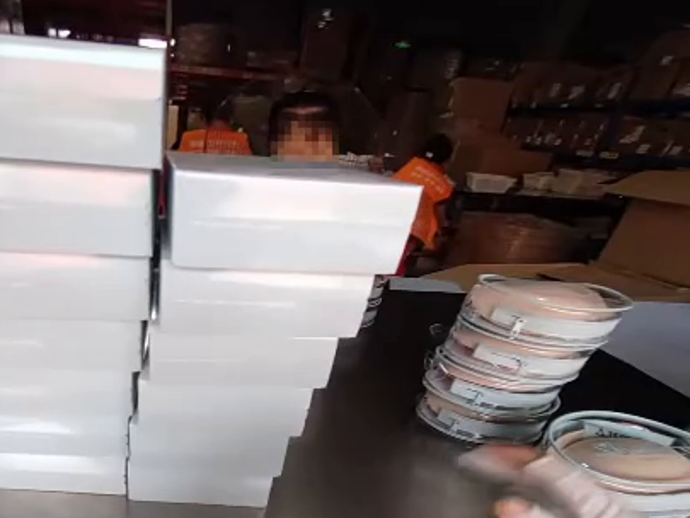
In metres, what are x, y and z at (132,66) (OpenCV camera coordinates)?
(-0.102, -0.116, 0.284)

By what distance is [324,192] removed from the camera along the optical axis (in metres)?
0.33

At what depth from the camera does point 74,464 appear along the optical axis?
43.3 centimetres

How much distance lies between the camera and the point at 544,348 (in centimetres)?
65.4

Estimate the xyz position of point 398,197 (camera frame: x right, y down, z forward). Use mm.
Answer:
(27, -41, 338)

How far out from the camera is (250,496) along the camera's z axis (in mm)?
458

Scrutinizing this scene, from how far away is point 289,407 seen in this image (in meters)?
0.41

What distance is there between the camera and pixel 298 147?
1452 millimetres

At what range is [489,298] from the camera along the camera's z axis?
65.5 cm

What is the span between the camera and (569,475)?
26.3 centimetres

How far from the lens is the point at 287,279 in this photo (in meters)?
0.35
